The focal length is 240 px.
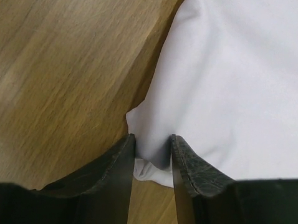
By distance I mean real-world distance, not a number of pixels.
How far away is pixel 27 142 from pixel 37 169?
0.063ft

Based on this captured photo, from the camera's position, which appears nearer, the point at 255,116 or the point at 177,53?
the point at 177,53

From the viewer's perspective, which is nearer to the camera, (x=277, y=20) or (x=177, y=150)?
(x=177, y=150)

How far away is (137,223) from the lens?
191mm

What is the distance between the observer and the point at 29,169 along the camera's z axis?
0.513 feet

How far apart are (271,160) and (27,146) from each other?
18.6cm

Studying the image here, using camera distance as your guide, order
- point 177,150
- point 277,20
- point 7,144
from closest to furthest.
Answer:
point 177,150 < point 7,144 < point 277,20

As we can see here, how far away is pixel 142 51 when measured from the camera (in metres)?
0.172

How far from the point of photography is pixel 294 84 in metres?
0.193

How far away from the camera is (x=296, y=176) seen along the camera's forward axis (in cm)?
20.8

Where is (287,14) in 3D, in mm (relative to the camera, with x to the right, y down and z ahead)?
(106, -75, 180)

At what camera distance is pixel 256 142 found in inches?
7.63

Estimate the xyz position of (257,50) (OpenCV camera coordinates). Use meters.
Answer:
(0.083, -0.047, 0.180)

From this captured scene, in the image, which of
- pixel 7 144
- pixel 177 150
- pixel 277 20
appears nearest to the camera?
pixel 177 150

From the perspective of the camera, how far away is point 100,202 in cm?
7.1

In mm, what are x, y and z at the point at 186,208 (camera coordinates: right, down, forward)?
(11, 28, 71)

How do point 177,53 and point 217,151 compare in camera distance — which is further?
point 217,151

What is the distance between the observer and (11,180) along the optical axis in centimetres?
15.3

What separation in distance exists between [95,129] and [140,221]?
0.272 ft

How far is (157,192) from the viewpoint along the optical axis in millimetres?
194

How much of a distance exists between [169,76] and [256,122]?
8.8 centimetres

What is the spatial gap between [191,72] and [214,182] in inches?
3.81

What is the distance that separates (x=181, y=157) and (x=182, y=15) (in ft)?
0.327
